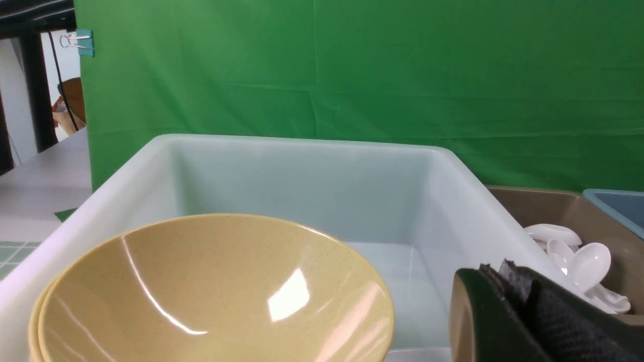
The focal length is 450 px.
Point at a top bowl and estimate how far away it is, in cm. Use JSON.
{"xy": [215, 287], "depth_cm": 37.7}
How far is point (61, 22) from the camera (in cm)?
89.0
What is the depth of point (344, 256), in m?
0.373
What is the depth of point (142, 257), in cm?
36.2
